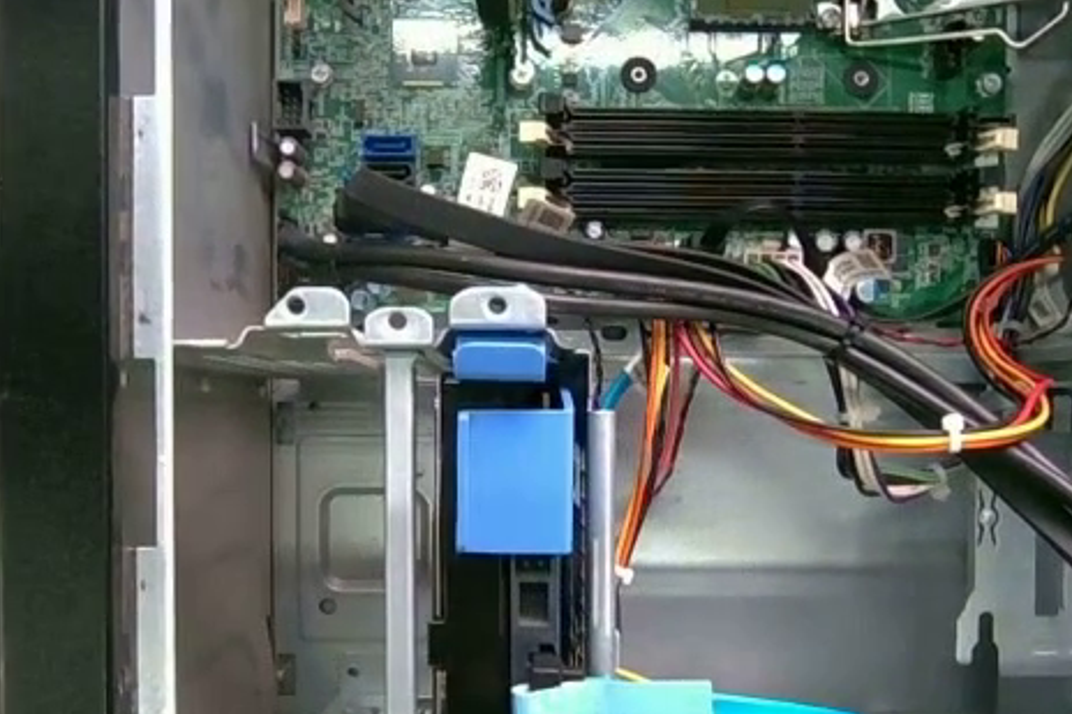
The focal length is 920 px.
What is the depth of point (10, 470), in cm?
14.7
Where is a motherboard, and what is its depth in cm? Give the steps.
Location: (620, 47)
Opposite edges: (278, 89), (1006, 97)
Apparent size = sqrt((1006 - 278)**2 + (97 - 89)**2) = 728 px
Physical size ~ 24.2 cm
Depth = focal length * physical size / apparent size = 920 * 24.2 / 728 = 30.6 cm
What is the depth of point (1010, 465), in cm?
22.6
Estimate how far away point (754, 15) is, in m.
0.302
